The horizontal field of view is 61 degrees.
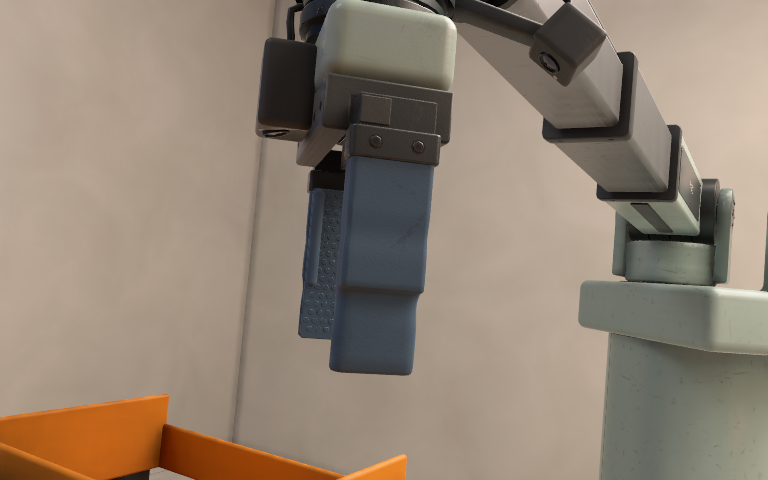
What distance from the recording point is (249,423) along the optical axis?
115.46 inches

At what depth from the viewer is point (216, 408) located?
9.457ft

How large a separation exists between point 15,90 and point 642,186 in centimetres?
201.3

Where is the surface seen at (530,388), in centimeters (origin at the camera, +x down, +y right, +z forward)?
(52.1, 51.4, 227.8)

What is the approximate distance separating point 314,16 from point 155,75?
2481 millimetres

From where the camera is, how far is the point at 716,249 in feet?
3.452

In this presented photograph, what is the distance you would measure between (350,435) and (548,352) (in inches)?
35.67

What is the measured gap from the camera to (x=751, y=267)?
1959mm

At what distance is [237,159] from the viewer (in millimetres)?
2920

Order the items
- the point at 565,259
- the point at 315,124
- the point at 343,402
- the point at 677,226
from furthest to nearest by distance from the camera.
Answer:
the point at 343,402 > the point at 565,259 > the point at 677,226 > the point at 315,124

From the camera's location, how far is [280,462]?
0.282 metres

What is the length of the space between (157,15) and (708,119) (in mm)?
2023

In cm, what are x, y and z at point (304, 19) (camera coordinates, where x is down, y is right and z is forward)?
(-9.2, -3.3, 26.9)

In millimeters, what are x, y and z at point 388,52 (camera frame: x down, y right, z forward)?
(-68, 2, 236)

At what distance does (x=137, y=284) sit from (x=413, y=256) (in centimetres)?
247.6

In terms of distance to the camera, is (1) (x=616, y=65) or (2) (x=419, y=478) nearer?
(1) (x=616, y=65)

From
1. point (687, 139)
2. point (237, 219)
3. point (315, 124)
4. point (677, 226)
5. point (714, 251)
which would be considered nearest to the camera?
point (315, 124)

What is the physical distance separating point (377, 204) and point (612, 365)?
3.306ft

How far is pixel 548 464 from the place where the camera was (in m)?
2.222

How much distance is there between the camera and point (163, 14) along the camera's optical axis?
2.542 m

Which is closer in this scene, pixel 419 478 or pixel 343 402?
pixel 419 478

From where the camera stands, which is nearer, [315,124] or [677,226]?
[315,124]

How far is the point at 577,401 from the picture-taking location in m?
2.190
